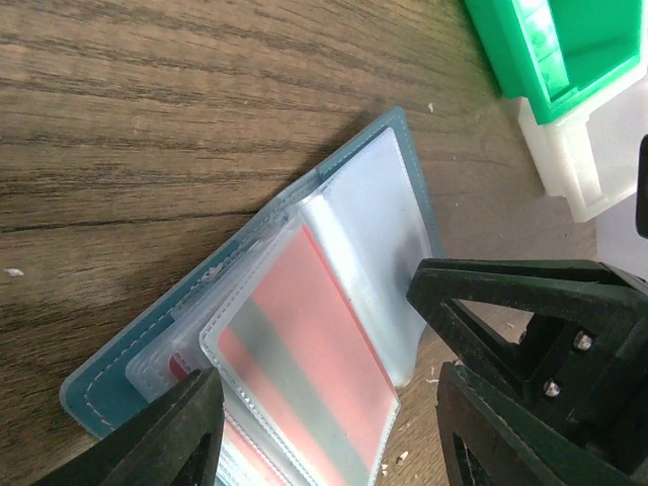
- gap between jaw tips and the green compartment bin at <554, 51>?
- 25.3cm
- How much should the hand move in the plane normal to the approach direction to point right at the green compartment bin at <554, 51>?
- right: 13.8cm, then up: 7.9cm
